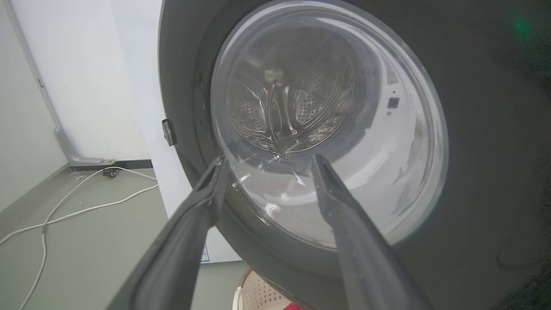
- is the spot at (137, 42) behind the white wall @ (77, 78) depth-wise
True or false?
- False
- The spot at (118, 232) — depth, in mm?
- It's about 743 mm away.
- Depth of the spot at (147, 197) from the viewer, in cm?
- I'd estimate 90.7 cm.
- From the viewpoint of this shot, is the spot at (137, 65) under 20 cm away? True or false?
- False
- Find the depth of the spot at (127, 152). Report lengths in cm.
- Around 104.6 cm.
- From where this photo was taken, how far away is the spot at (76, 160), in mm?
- 1003 mm or so.
